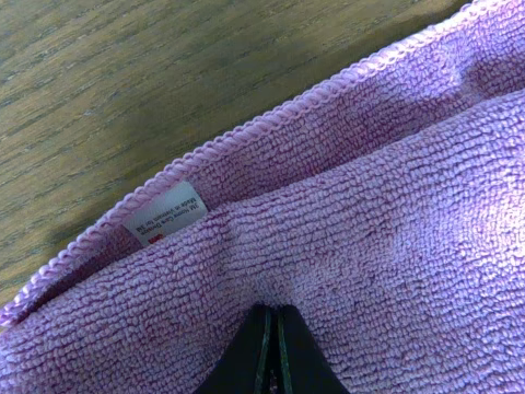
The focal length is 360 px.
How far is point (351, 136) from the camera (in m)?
0.09
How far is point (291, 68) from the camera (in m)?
0.10
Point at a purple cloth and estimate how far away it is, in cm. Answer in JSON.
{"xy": [412, 195], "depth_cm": 8.2}
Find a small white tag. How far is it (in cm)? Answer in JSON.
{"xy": [176, 208], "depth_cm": 9.0}
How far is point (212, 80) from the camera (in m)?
0.10
